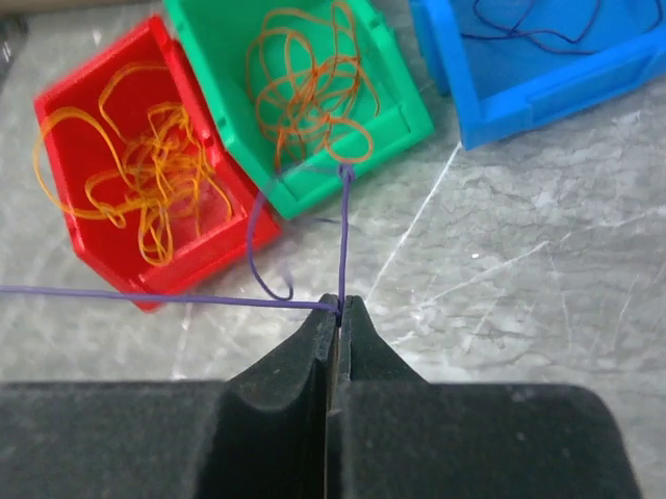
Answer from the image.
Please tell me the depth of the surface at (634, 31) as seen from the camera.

29.0 centimetres.

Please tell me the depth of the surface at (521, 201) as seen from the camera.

29.6 centimetres.

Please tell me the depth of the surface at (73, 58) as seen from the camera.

46.9 centimetres.

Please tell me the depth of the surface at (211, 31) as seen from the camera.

35.6 centimetres.

